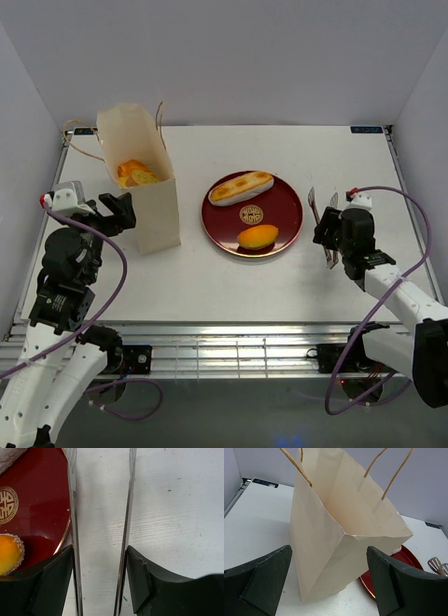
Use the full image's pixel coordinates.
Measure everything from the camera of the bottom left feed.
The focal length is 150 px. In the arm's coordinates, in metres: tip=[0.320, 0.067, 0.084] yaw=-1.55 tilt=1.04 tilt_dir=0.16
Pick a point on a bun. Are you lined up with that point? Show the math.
Bun: pixel (0, 555)
Where the gripper would land if it went straight down: (112, 550)
Error right in the picture ≈ -0.141 m
Error up in the picture ≈ -0.008 m
Picture right, in the arm's axes = (cos(yaw), sin(yaw)) = (cos(-1.55), sin(-1.55)) = (0.021, -1.000)
Picture up, in the arm's axes = (-sin(yaw), cos(yaw)) = (1.000, 0.021)
Move = error right × picture right + error up × picture up = -0.141 × (0.021, -1.000) + (-0.008) × (1.000, 0.021) = (-0.011, 0.141) m
Goal = tip + move = (0.320, 0.067) + (-0.011, 0.141) = (0.309, 0.208) m
Distance to move = √((-0.011)² + 0.141²) = 0.141 m
Lined up (within 0.02 m)? 0.141 ≥ 0.02, so no
